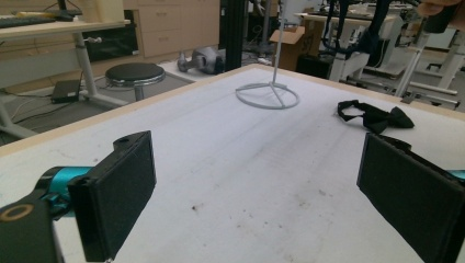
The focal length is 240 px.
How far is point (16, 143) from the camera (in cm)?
35.3
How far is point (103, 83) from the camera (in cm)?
225.8
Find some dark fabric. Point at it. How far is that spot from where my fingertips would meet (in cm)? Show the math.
Where the fingertips would meet: pixel (252, 147), depth ≈ 11.4 cm
Dark fabric: pixel (380, 118), depth ≈ 41.3 cm
Ahead = object depth - fingertip depth = 41.3 - 11.4 = 29.9 cm
Right of the fingertips ≈ 24.8 cm
Down from the fingertips ≈ -2.9 cm
Distance = √(ahead² + right² + down²) = √(29.9² + 24.8² + (-2.9)²) = 39.0 cm
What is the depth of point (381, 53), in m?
2.901
